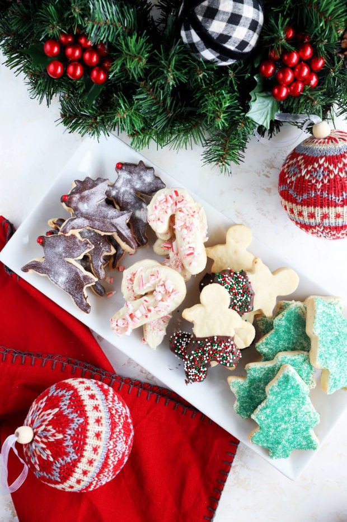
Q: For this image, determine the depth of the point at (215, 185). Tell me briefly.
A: The depth at the point at (215, 185) is 64.5 centimetres.
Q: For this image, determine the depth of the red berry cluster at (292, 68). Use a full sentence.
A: The depth at the red berry cluster at (292, 68) is 51.9 centimetres.
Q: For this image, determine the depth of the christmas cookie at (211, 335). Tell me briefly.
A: The depth at the christmas cookie at (211, 335) is 59.2 centimetres.
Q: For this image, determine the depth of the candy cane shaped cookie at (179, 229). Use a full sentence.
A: The depth at the candy cane shaped cookie at (179, 229) is 58.6 centimetres.
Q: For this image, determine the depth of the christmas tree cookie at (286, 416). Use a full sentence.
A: The depth at the christmas tree cookie at (286, 416) is 59.7 centimetres.
